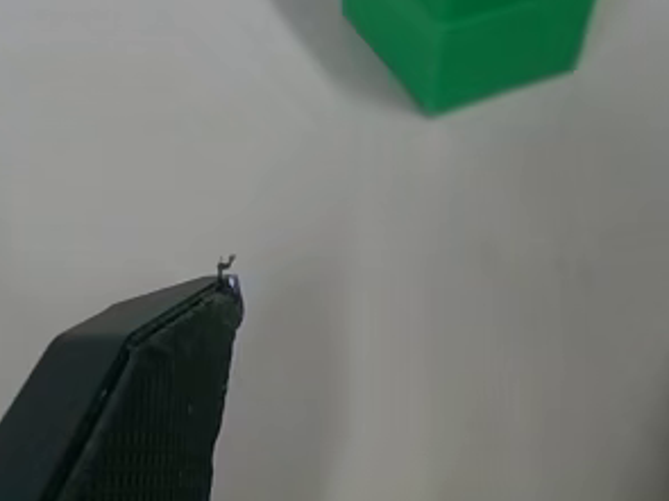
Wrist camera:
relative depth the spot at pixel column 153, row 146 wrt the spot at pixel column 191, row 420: 2.4 in.
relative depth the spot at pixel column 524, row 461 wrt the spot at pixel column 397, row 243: -1.0 in.
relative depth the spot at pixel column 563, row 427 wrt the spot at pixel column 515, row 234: -0.9 in.
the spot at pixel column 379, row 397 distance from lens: 4.6 in.
